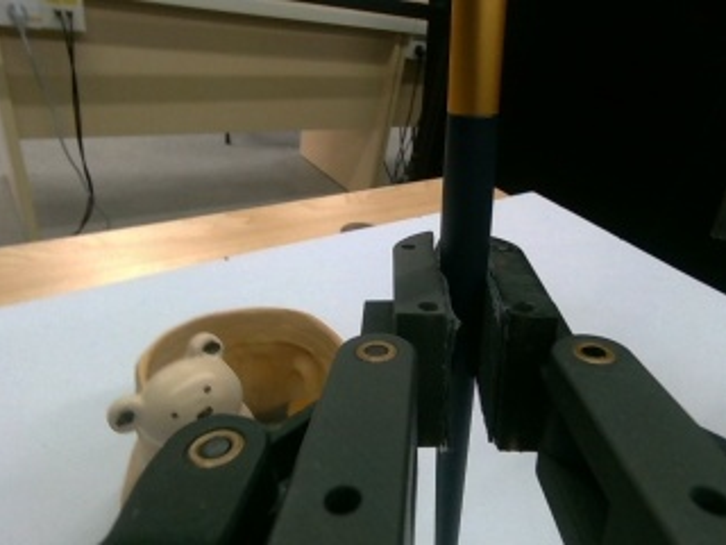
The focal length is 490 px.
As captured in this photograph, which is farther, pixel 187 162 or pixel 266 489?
pixel 187 162

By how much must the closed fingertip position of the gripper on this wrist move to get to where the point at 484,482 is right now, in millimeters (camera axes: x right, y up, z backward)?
(43, -105, -136)

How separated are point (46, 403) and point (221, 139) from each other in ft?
7.646

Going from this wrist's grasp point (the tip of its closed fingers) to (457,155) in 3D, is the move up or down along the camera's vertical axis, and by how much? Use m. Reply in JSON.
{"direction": "up", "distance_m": 0.022}

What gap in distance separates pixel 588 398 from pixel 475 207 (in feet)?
0.126

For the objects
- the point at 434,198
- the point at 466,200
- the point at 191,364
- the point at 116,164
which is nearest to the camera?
the point at 466,200

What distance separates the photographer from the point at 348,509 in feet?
0.168

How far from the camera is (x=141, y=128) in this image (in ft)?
4.780

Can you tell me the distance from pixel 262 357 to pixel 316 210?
0.310 m

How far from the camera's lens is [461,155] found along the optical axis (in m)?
0.084

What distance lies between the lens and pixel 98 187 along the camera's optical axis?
185.8cm

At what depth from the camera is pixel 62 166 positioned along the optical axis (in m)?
1.943

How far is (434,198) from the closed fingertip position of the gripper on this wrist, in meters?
0.477

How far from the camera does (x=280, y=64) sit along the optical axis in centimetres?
156.2

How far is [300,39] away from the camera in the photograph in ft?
5.070

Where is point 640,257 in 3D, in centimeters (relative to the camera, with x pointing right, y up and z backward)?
(28.7, 1.5, -48.5)

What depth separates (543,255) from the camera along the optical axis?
0.458 metres

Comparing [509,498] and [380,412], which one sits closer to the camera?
[380,412]

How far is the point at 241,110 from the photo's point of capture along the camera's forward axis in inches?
62.16

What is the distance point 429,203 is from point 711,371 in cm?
32.4

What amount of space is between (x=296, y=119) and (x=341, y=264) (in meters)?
1.416

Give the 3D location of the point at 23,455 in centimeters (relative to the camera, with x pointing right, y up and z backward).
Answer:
(-14.7, -8.0, -22.7)

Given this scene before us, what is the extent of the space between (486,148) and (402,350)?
0.124 feet

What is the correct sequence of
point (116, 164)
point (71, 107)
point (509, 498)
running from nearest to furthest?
point (509, 498), point (71, 107), point (116, 164)

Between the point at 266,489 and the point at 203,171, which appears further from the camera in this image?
the point at 203,171

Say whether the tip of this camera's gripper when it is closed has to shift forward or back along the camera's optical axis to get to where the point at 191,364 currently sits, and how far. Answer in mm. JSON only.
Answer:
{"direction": "forward", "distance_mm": 36}

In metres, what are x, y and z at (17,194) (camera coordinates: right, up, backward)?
(-0.955, 0.217, -1.443)
